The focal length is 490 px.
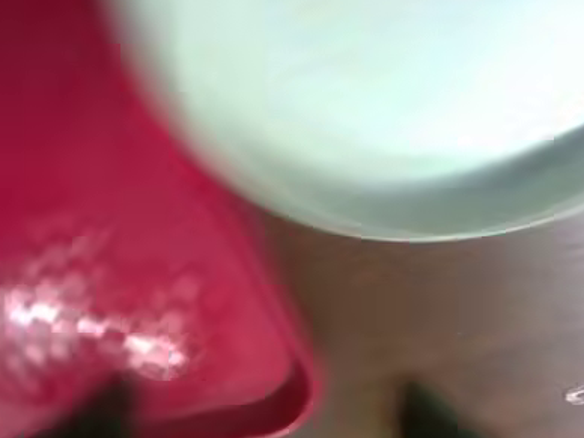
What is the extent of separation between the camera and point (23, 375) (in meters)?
0.275

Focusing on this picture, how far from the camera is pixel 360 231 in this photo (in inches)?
7.84

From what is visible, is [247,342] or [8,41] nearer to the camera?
[8,41]

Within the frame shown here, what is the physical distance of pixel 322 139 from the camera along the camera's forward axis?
186mm

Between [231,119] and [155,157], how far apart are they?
0.041m

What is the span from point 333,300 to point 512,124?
105 mm

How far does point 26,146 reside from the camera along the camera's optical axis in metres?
0.199

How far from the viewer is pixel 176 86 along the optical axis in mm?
169

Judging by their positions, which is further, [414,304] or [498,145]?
[414,304]

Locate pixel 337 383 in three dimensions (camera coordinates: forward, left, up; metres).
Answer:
(0.255, -0.023, -0.085)

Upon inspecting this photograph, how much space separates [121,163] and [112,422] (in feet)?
0.460

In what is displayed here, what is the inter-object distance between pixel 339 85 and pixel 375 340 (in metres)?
0.126

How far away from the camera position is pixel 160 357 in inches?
10.12

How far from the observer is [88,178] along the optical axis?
0.205 m

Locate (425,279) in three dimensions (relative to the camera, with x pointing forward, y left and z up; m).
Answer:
(0.219, -0.058, -0.026)

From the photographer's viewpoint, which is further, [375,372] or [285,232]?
[375,372]

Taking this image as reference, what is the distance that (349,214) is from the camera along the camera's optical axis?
197 mm

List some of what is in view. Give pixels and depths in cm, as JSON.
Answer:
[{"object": "pale plate", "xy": [416, 68], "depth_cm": 17.2}]
